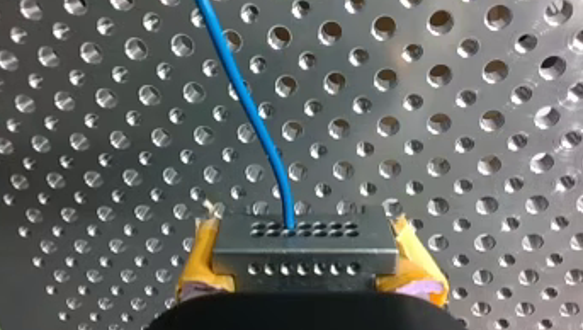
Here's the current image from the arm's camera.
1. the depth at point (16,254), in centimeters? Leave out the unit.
28.2
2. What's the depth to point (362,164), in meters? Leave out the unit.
0.222
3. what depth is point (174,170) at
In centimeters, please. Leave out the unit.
24.3
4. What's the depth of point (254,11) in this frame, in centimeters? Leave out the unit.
20.0
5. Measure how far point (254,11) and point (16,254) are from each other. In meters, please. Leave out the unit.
0.192
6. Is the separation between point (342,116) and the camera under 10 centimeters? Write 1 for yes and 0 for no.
0
